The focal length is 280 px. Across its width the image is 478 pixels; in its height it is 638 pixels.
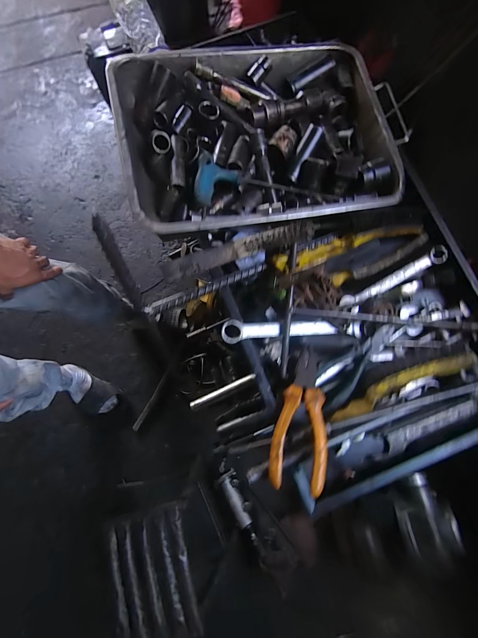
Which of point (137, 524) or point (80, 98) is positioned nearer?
point (137, 524)

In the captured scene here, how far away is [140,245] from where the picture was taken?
116.6 cm

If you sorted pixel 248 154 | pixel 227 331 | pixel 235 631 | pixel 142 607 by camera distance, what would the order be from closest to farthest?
pixel 227 331, pixel 248 154, pixel 142 607, pixel 235 631

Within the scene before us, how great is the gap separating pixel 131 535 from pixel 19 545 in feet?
2.475

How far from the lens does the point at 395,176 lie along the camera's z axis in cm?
40.0

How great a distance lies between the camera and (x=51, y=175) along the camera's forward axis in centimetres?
127.8

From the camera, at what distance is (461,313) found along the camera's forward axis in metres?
0.403

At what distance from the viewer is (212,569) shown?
2.466 ft

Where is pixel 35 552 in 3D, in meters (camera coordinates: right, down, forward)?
(-0.740, 0.847, 1.000)

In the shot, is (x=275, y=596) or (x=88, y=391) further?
(x=88, y=391)

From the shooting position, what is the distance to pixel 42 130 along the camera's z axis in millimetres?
1351

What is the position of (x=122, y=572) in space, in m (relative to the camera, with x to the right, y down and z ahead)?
(-0.249, 0.541, 0.587)

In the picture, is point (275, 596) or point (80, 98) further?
point (80, 98)

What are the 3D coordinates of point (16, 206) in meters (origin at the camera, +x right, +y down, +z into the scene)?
(-1.014, -0.512, 1.256)

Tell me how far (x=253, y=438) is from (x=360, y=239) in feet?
1.556

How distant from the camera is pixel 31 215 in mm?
1245

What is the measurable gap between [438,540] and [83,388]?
1099mm

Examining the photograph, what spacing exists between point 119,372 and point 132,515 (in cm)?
55.9

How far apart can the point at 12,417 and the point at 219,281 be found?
2.056 feet

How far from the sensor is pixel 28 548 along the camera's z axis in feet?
3.250

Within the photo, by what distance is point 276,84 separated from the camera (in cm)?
44.9

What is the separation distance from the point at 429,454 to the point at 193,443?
82.1cm

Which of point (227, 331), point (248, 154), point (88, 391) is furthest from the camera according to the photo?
point (88, 391)
